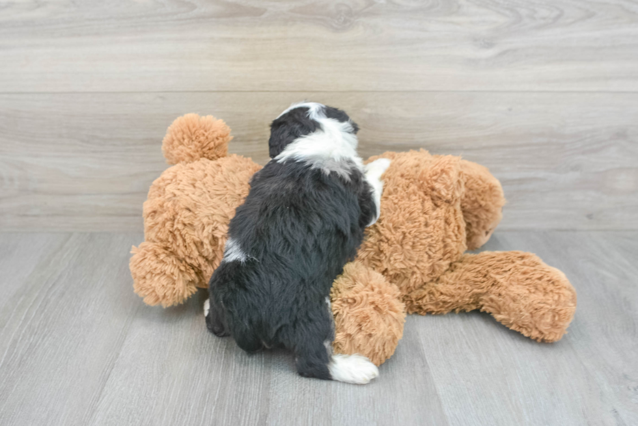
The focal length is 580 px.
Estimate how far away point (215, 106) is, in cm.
76.7
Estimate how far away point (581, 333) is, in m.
0.663
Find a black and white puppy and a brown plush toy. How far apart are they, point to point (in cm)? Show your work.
Black and white puppy: pixel (298, 243), depth: about 57.1 cm
Brown plush toy: pixel (387, 250), depth: about 65.2 cm
Difference in the image plane: about 9.7 cm
Depth difference = 65.2 - 57.1 = 8.1 cm
Straight-line distance = sqrt(difference in the image plane^2 + depth difference^2) = sqrt(9.7^2 + 8.1^2) = 12.6 cm
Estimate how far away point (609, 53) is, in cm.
75.3
